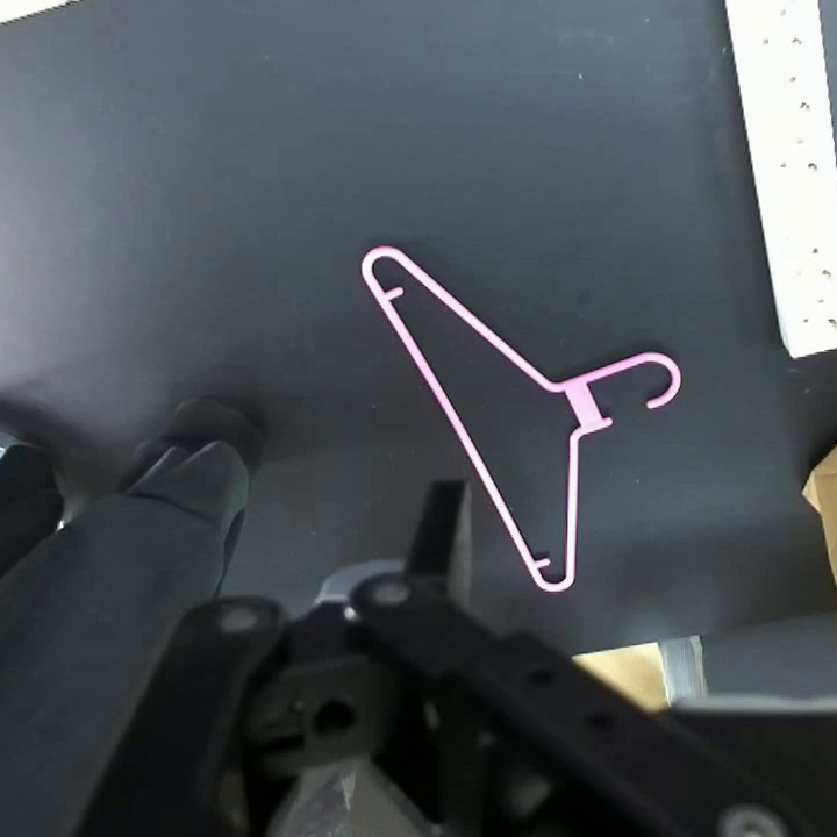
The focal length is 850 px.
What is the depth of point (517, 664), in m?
0.094
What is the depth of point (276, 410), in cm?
74.5
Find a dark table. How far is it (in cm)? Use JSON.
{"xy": [201, 234], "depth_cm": 65.6}
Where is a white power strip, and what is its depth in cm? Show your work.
Pixel: (800, 187)
Edges: (754, 180), (836, 167)
Apparent size = √((836 - 754)² + (180 - 167)²) = 83 px
Actual size ≈ 5.6 cm
Depth = focal length × actual size / apparent size = 850 × 5.6 / 83 = 57.3 cm
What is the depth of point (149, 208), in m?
0.644
